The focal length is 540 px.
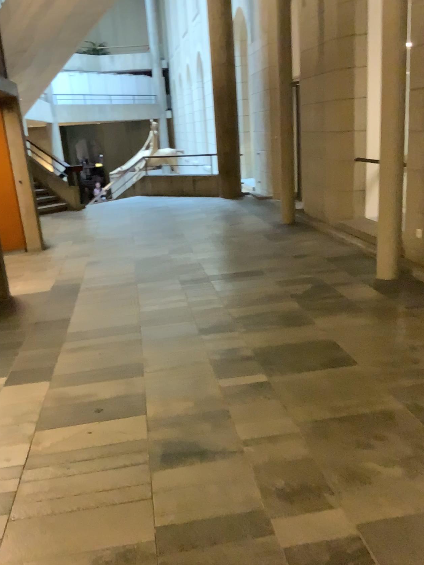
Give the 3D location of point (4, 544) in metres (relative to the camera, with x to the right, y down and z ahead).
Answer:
(-0.81, 1.02, 2.08)

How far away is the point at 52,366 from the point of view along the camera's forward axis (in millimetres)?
3727

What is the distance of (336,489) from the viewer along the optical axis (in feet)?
7.40

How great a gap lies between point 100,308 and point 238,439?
252cm

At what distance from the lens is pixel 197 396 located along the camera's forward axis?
3.14m

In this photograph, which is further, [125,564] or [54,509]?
[54,509]

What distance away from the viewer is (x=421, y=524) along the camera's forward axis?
203 cm

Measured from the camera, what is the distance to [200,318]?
14.4ft

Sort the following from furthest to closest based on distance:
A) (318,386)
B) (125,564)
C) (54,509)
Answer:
(318,386) → (54,509) → (125,564)

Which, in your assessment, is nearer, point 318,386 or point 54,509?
point 54,509

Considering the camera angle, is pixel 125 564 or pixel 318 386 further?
pixel 318 386

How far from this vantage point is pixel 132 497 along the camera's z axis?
231cm

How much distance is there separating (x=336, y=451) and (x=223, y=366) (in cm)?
115

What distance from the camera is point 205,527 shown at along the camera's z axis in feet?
6.89

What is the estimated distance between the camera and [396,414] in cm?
280

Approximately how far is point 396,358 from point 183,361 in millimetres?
1390

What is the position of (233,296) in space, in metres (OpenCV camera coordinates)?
(0.19, 0.12, 4.87)

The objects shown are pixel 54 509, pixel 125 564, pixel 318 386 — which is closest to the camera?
pixel 125 564

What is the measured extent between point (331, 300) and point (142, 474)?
8.60 feet

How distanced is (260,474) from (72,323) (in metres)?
2.63

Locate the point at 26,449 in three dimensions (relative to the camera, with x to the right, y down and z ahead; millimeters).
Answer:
(-938, 847, 2719)

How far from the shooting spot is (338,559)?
1.90 m

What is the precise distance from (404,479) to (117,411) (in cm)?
155
